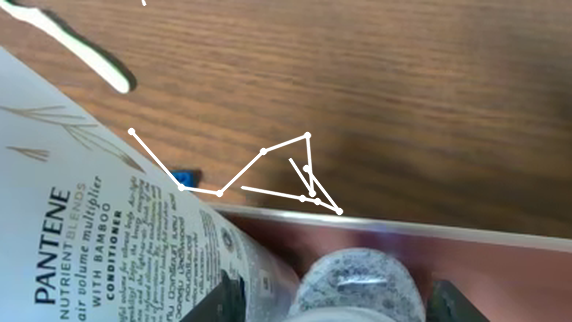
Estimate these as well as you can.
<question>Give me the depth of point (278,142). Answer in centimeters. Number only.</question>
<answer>28.7</answer>
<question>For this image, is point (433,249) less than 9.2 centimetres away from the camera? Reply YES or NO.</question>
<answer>NO</answer>
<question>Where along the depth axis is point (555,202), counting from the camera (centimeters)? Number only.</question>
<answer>23.3</answer>
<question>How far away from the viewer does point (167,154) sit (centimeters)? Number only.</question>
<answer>30.3</answer>
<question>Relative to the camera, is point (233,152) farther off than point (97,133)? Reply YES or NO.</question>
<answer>YES</answer>
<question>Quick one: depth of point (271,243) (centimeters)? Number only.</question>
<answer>20.7</answer>
